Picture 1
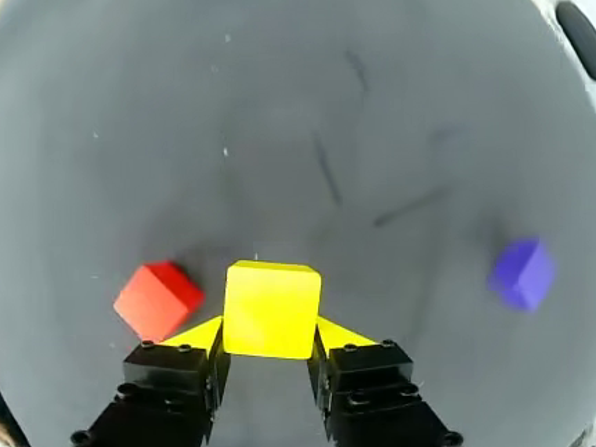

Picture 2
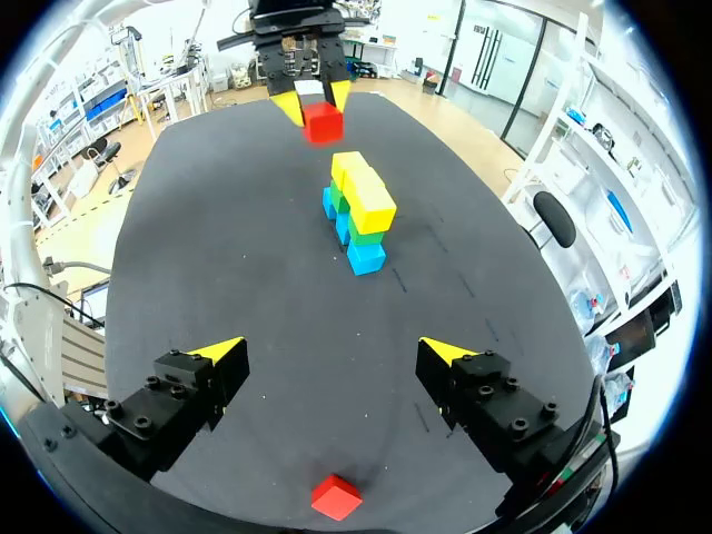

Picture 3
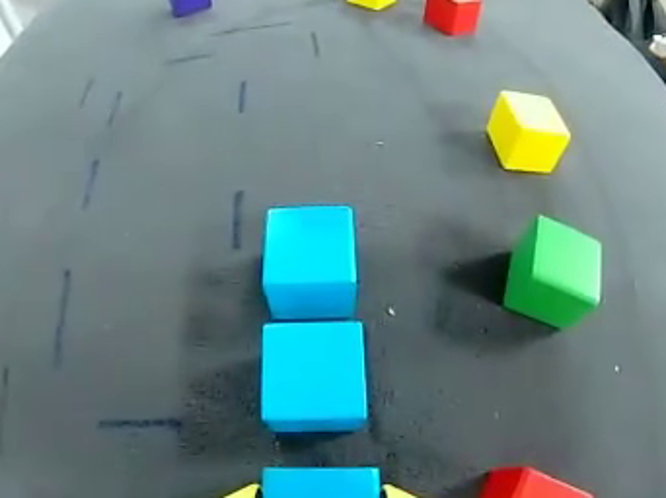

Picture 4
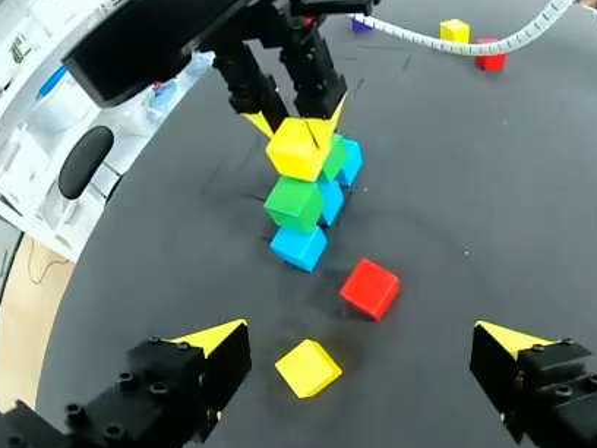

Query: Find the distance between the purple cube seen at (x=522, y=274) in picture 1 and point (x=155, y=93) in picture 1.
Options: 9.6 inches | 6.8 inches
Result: 9.6 inches
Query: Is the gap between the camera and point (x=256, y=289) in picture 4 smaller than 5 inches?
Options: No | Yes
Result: No
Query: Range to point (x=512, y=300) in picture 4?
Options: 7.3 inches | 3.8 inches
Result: 7.3 inches
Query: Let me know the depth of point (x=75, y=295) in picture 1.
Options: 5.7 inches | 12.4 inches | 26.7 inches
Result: 5.7 inches
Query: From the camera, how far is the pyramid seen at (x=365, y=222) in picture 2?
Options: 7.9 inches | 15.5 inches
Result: 7.9 inches
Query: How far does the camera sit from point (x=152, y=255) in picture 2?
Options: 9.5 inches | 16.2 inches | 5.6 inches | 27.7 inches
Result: 9.5 inches
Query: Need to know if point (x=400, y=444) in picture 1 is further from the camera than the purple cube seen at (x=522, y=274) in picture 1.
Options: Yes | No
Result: No
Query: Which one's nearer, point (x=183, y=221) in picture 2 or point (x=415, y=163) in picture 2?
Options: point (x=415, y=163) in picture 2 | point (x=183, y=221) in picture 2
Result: point (x=183, y=221) in picture 2
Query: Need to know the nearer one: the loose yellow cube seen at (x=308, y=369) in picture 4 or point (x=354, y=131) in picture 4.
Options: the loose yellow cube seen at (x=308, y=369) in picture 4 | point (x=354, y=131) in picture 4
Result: the loose yellow cube seen at (x=308, y=369) in picture 4
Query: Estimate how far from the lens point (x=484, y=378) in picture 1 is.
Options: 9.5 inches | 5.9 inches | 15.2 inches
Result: 5.9 inches
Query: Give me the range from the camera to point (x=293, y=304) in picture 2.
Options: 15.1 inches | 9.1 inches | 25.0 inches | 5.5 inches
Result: 9.1 inches
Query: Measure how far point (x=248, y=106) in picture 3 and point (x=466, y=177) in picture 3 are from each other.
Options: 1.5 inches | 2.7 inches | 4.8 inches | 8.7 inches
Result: 4.8 inches
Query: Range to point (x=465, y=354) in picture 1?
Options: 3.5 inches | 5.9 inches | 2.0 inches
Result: 5.9 inches
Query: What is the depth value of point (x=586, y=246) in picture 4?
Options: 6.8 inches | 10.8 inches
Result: 6.8 inches
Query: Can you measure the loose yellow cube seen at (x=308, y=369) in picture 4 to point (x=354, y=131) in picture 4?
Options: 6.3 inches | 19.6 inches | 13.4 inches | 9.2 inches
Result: 9.2 inches
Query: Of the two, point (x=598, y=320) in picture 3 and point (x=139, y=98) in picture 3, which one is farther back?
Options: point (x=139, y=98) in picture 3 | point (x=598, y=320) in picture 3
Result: point (x=139, y=98) in picture 3
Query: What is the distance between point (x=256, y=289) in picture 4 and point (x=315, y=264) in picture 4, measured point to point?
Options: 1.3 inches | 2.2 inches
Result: 2.2 inches
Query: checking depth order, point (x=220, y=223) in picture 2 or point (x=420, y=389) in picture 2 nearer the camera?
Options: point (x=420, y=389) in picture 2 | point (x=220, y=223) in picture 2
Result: point (x=420, y=389) in picture 2
